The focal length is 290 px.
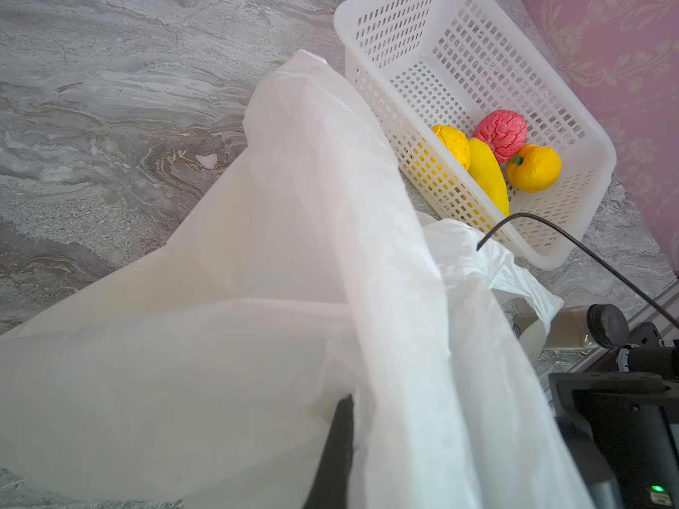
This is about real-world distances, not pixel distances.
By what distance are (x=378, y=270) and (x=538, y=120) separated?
1.599 ft

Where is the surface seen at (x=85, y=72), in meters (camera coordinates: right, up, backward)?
(-0.266, 0.179, -0.312)

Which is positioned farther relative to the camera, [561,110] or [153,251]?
[561,110]

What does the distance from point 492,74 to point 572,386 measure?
41.6cm

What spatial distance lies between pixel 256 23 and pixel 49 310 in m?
0.39

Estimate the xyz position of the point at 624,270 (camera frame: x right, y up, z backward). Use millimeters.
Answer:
(505, -26, -477)

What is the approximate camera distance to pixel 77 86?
12.08 inches

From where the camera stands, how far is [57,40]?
0.31 metres

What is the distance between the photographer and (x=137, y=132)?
31.1 cm

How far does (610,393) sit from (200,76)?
1.519ft

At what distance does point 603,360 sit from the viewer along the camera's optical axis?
396 millimetres

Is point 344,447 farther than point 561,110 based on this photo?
No

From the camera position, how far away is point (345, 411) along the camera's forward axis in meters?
0.07

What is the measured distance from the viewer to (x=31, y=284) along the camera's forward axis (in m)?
0.26

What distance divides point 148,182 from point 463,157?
357 mm

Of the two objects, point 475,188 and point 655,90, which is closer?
point 475,188

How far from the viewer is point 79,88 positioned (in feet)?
1.01

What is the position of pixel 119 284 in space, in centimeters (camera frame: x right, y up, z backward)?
(-19.5, -2.5, -26.6)

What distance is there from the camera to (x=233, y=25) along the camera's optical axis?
379 mm

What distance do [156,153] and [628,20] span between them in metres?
0.85

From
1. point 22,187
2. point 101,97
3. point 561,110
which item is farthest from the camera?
point 561,110

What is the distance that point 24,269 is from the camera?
256 millimetres

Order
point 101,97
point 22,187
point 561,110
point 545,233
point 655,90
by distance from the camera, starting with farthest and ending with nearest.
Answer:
point 655,90 > point 561,110 > point 545,233 > point 101,97 > point 22,187
